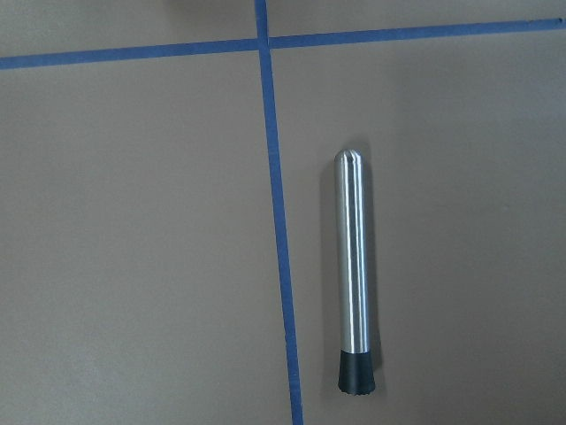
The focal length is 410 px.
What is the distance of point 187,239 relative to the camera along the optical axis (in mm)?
359

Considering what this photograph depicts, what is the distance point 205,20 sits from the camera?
34.6cm

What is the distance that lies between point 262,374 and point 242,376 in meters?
0.018

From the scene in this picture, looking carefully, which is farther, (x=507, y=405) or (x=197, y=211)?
(x=507, y=405)

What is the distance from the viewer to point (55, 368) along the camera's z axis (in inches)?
14.24

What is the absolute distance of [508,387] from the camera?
0.386 meters

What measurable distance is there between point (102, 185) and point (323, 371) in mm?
255

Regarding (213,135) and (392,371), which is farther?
(392,371)

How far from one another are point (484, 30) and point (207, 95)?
248mm

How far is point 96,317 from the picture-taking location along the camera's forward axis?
0.360 m

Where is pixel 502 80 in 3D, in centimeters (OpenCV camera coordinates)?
(19.4, -11.9, 36.3)

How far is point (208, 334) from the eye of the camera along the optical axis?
36.7cm

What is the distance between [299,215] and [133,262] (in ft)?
0.494

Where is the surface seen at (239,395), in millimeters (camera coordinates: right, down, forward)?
(-40, 163, 372)

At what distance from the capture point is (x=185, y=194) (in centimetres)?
35.6

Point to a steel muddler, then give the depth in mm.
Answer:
(355, 266), 360 mm

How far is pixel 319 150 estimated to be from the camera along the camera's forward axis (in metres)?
0.359

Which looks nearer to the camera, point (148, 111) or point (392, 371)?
point (148, 111)
